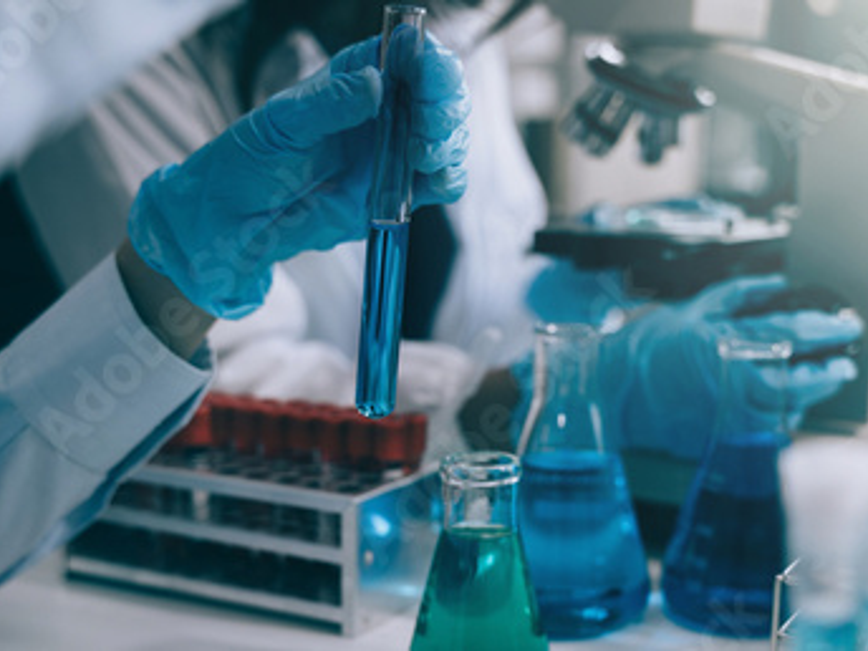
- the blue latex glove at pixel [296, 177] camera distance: 0.618 m
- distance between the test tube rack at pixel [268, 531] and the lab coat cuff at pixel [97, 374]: 0.112 m
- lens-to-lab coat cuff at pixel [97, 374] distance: 0.654 m
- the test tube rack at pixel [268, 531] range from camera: 0.645 m
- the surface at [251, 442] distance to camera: 0.691 m
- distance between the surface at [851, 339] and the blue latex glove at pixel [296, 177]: 0.313 m
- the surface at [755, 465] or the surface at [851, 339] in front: the surface at [755, 465]
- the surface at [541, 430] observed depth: 0.640 m
